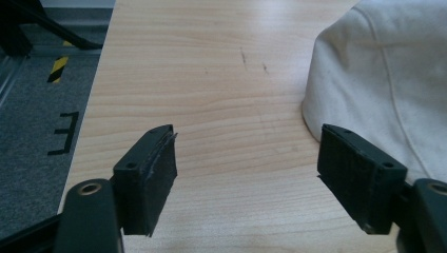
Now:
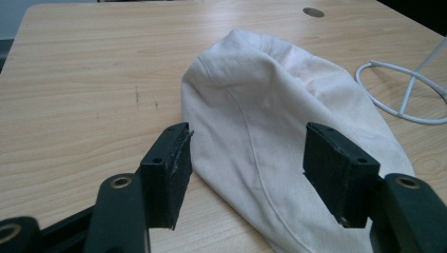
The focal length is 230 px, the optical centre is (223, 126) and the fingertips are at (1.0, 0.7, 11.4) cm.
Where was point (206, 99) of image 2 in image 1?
[346, 62]
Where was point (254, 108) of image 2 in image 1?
[411, 76]
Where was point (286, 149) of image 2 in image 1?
out of view
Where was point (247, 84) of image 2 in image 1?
[417, 45]
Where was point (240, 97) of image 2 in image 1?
[395, 62]
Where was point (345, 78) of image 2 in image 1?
out of view
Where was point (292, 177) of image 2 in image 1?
out of view
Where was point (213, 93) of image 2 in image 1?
[360, 54]
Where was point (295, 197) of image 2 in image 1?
out of view
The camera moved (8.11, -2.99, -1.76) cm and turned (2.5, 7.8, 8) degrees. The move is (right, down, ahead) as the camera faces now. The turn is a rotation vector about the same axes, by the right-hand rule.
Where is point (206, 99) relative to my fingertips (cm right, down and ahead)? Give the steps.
In image 1: (346, 62)
Lens distortion: small
With the camera's turn undone = (346, 62) rotated by (-2.5, -7.8, -8) degrees = (299, 63)
Parallax in x = 299 - 206 = 93 px
Pixels from centre = 299 - 223 = 76 px
Depth = (focal length * move right - pixels from centre * move ahead) / parallax = (230 * 8.11 - 76 * (-1.76)) / 93 = (1865.3 - (-133.76)) / 93 = 1999.06 / 93 = 21.5 cm
Right of the camera = (x - centre x) * depth / focal length = (206 - 223) * 21.5 / 230 = -1.6 cm
Down from the camera = (y - centre y) * depth / focal length = (99 - 126) * 21.5 / 230 = -2.5 cm
Offset = (right, down, depth) - fingertips = (-1.6, -2.5, 21.5) - (1.0, 0.7, 11.4) = (-2.6, -3.2, 10.1) cm
Would closing now pinch that exact spot? no
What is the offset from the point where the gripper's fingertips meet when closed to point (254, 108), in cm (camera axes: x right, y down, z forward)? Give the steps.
In image 1: (411, 76)
Lens distortion: small
With the camera's turn undone = (411, 76) rotated by (-2.5, -7.8, -8) degrees = (355, 69)
Parallax in x = 355 - 254 = 101 px
Pixels from centre = 355 - 223 = 132 px
Depth = (focal length * move right - pixels from centre * move ahead) / parallax = (230 * 8.11 - 132 * (-1.76)) / 101 = (1865.3 - (-232.32)) / 101 = 2097.62 / 101 = 20.8 cm
Right of the camera = (x - centre x) * depth / focal length = (254 - 223) * 20.8 / 230 = 2.8 cm
Down from the camera = (y - centre y) * depth / focal length = (108 - 126) * 20.8 / 230 = -1.6 cm
Offset = (right, down, depth) - fingertips = (2.8, -1.6, 20.8) - (1.0, 0.7, 11.4) = (1.8, -2.3, 9.4) cm
Would closing now pinch that exact spot? no
